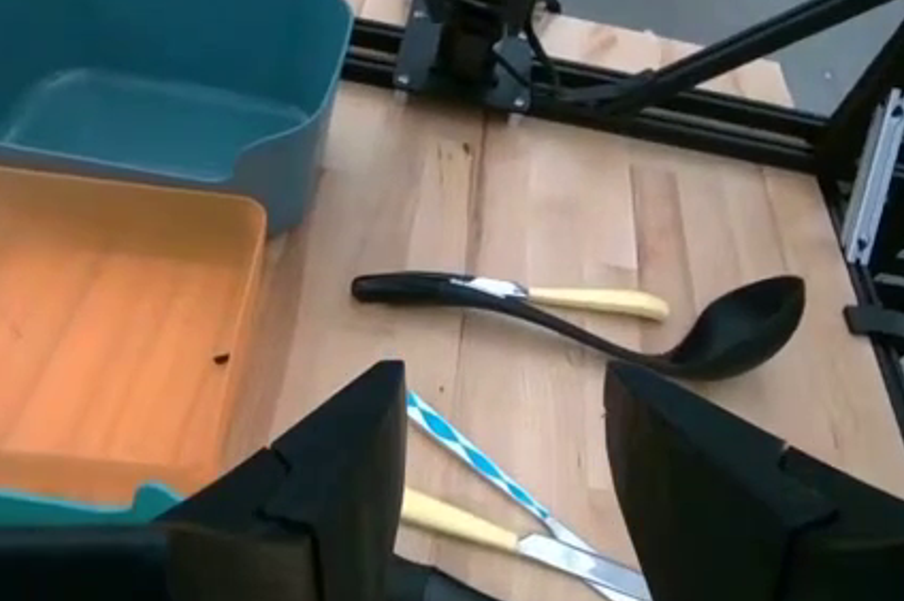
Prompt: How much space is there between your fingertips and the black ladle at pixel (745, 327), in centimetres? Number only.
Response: 42.5

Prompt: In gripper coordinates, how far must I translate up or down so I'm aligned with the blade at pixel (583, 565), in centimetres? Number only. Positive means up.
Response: -24.5

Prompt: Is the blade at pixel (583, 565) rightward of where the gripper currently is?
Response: Yes.

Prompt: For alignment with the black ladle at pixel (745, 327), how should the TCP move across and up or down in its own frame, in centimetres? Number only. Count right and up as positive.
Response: [19.9, -14.3]

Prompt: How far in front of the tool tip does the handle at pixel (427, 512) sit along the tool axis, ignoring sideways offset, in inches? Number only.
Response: 9.3

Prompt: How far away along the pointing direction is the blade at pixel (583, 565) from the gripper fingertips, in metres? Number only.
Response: 0.229

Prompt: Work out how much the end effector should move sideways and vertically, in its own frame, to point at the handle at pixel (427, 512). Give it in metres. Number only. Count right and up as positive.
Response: [-0.021, -0.213]

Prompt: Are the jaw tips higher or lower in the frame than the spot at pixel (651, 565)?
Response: Higher.

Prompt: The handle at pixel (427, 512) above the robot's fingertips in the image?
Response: No.

